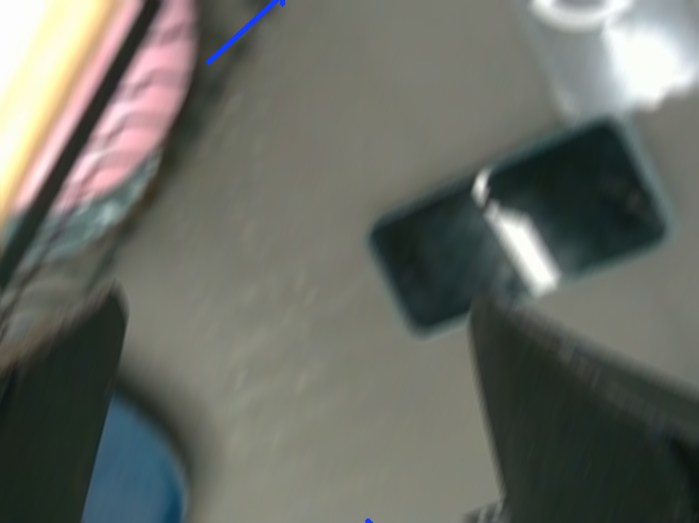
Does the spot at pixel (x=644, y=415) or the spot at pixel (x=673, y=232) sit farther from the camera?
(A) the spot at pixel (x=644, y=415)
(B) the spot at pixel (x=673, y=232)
B
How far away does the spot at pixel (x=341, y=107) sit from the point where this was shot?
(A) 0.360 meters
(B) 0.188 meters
A
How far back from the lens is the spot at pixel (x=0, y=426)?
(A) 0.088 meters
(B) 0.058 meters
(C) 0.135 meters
A
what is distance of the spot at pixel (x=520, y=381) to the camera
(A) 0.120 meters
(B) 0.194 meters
A
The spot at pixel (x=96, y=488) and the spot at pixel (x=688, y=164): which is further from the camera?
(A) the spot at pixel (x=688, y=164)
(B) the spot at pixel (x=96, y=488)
B
